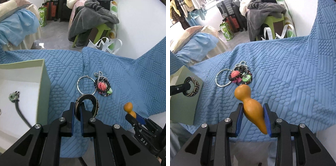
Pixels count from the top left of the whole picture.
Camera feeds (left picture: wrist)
<question>What's the distance from my viewpoint to the green pendant @ column 13, row 97? Use cm.</question>
<answer>15.8</answer>
<question>the camera and the white bag @ column 104, row 44 less than 23 cm apart? True or false?</question>
<answer>False</answer>
<question>Roughly how far is the white bag @ column 104, row 44 from the spot at pixel column 50, row 32 in the actual scene? Use cm.</question>
<answer>92.6</answer>
<question>Estimate depth: the textured blue cloth @ column 135, row 79. Use cm.</question>
<answer>35.4</answer>
<question>Give me the depth of the spot at pixel column 67, row 116. Use cm.</question>
<answer>8.5</answer>
<question>Figure out whether the spot at pixel column 134, row 109 or the spot at pixel column 48, row 26 is nearer the camera.</question>
<answer>spot at pixel column 134, row 109</answer>
